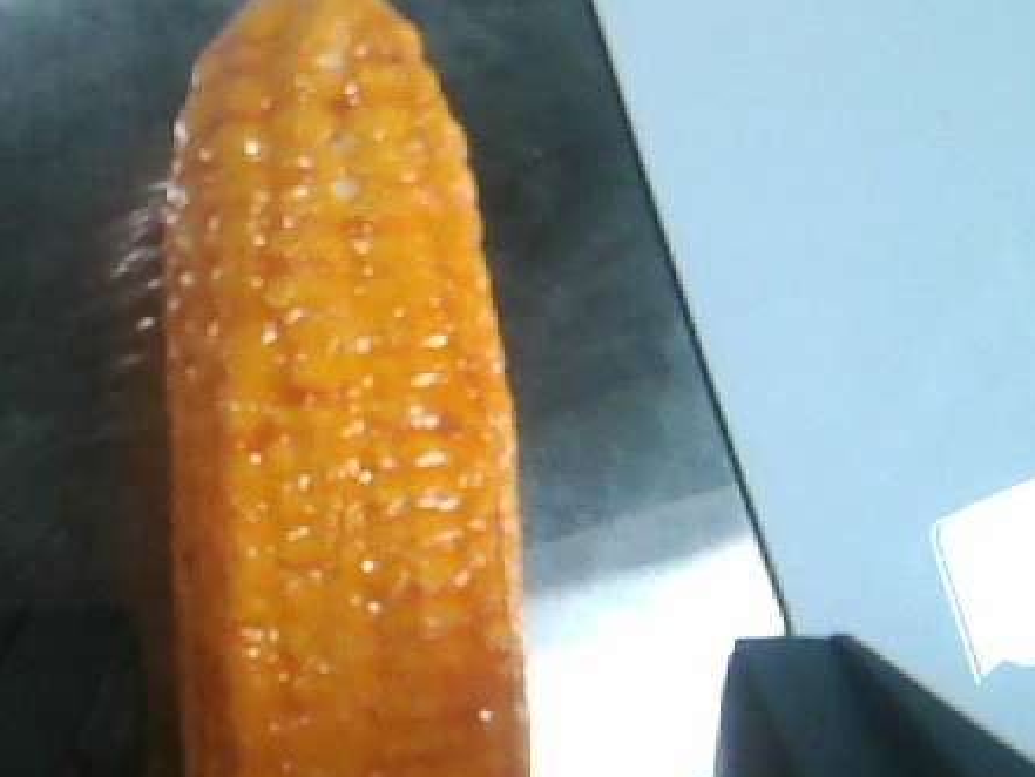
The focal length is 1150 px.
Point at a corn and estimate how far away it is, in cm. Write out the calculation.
Location: (346, 534)
Endpoints: (175, 515), (515, 504)
Span in the image = √((515 − 175)² + (515 − 504)²) = 340 px
Actual span ≈ 3.5 cm
Distance from the camera = focal length × actual span / span in the image = 1150 × 3.5 / 340 = 11.8 cm
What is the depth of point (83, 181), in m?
0.147
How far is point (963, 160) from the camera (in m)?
0.262
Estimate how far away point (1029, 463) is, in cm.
25.9
